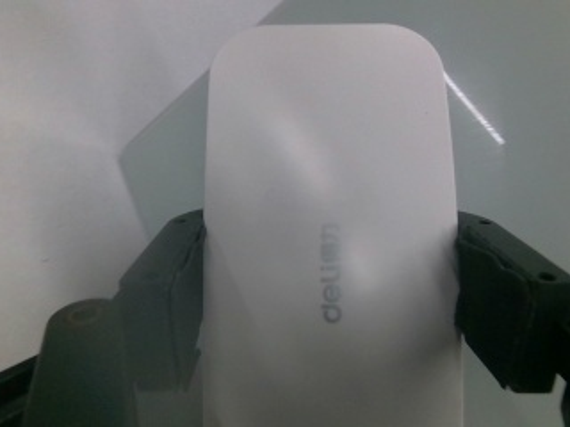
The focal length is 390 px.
What's the distance from my viewpoint to point column 146, row 362 (cm)? Roughly is fine.
Answer:
Looks like 7 cm.
What's the distance from my viewpoint to point column 390, row 310 (cm)? Roughly is fine.
Answer:
Looks like 8 cm.
What's the distance from my viewpoint to point column 521, row 29 (cm)? Roughly is fine.
Answer:
Looks like 12 cm.
What's the distance from my viewpoint to point column 569, row 189 (cm)? Roughly is fine.
Answer:
Looks like 12 cm.
What's the distance from my viewpoint to point column 531, row 198 (cm)? Roughly is fine.
Answer:
Looks like 12 cm.
